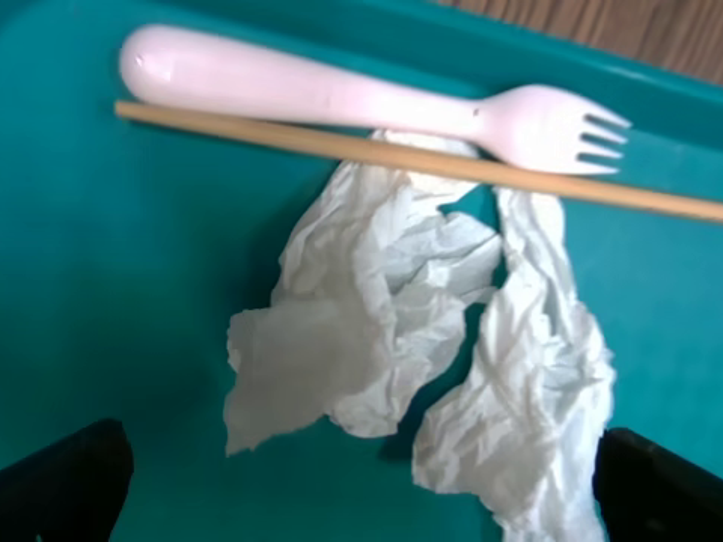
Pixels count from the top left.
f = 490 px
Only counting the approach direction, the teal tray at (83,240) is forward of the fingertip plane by 7 cm.
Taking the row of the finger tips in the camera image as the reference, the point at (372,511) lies below it.
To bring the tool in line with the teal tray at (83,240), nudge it left.
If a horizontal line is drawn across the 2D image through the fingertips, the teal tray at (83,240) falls above it.
